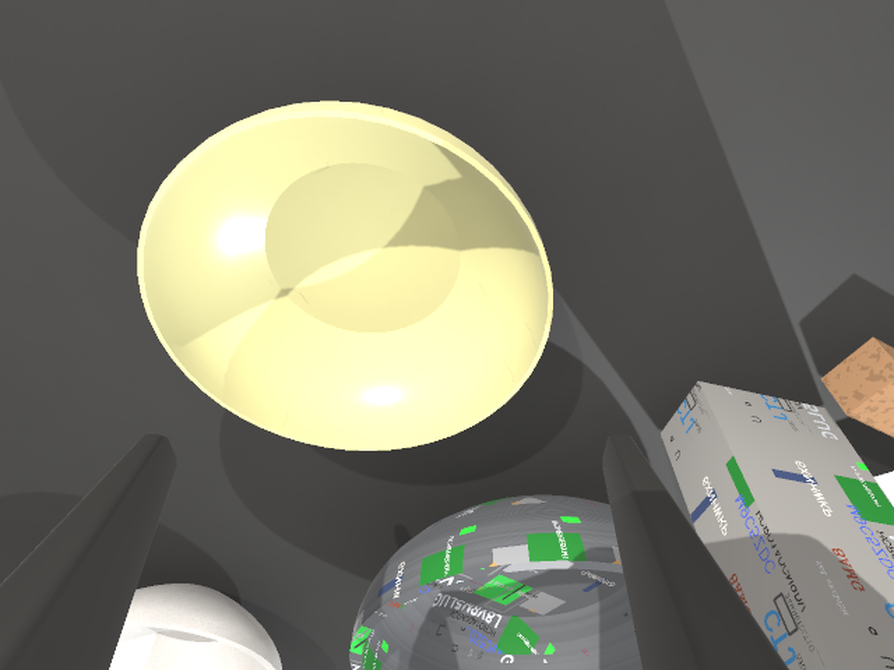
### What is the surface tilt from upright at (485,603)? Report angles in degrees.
90°

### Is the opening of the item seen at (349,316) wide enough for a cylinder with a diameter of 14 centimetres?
no

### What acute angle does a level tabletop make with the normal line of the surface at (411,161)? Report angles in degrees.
58°

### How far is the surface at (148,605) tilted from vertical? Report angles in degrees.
27°

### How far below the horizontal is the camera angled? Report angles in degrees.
52°

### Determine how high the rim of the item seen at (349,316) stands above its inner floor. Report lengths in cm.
3 centimetres

